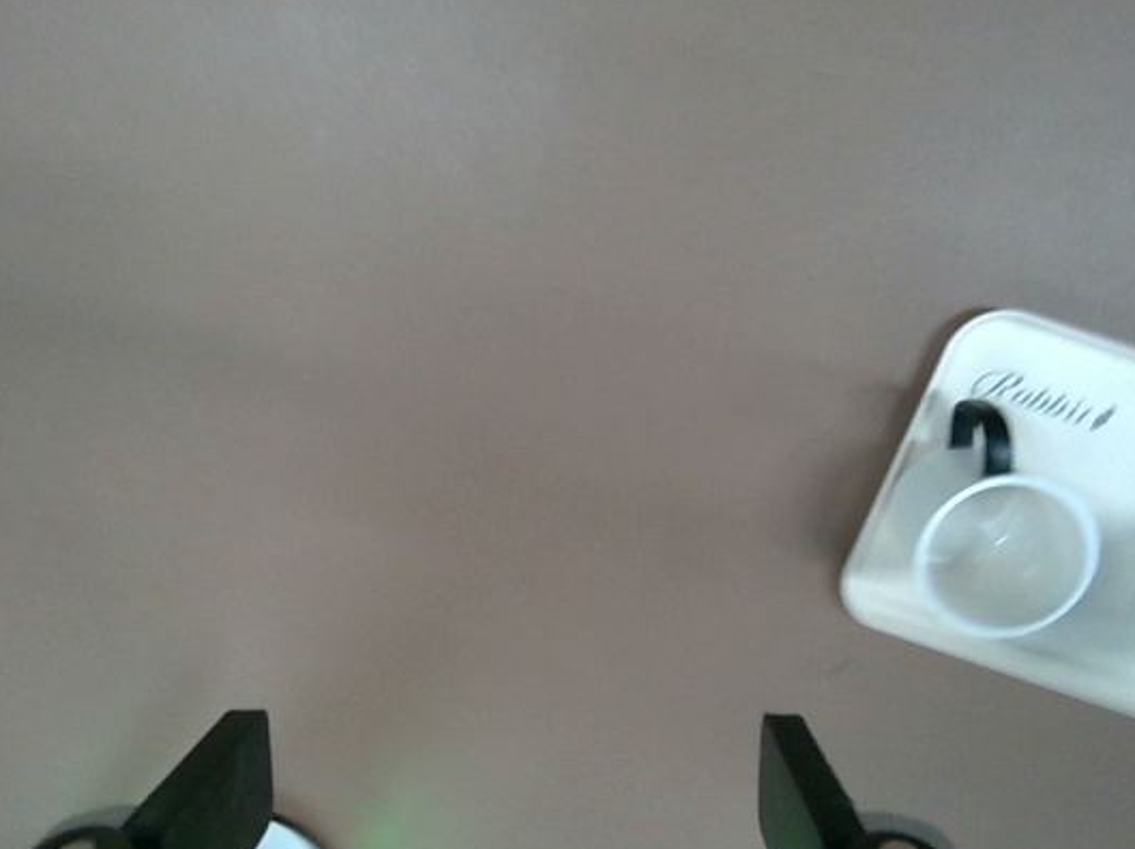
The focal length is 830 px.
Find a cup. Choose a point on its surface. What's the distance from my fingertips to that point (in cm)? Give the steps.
Where the fingertips would meet: at (514, 758), depth ≈ 16.4 cm
Cup: at (1005, 541), depth ≈ 54.2 cm
Ahead = object depth - fingertip depth = 54.2 - 16.4 = 37.8 cm
Right of the fingertips ≈ 29.8 cm
Down from the fingertips ≈ 0.1 cm
Distance = √(ahead² + right² + down²) = √(37.8² + 29.8² + 0.1²) = 48.1 cm
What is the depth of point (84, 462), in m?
0.602
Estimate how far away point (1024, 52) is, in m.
0.469
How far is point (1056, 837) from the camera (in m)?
0.597
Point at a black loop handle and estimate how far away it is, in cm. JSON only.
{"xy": [973, 414], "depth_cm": 47.7}
